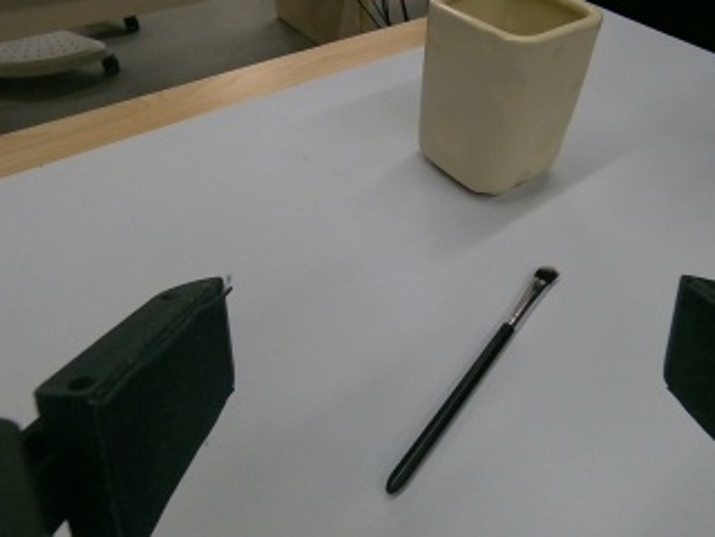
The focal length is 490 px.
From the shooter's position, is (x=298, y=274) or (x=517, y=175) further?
(x=517, y=175)

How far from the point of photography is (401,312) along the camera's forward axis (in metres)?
0.26

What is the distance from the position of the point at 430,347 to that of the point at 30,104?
1.83 meters

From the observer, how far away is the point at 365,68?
0.45 metres

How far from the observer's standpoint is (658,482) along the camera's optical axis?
0.640ft

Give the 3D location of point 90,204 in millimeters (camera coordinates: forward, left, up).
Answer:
(326, 171, 41)

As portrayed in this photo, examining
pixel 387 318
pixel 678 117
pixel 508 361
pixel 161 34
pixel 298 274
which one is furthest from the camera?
pixel 161 34

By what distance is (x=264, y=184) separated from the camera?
337mm

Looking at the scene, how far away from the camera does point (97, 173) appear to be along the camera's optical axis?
1.143 ft

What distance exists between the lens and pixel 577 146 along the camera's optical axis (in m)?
0.36

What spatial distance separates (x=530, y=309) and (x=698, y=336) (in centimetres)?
18.2

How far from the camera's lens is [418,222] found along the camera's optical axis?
30.9 cm

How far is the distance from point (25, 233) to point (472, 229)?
0.27 metres

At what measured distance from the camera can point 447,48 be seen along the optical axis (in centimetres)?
27.5

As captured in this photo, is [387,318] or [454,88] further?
[454,88]

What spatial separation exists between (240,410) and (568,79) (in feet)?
0.84

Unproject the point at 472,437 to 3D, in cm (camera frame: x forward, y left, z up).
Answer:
(21.2, -5.1, -7.5)
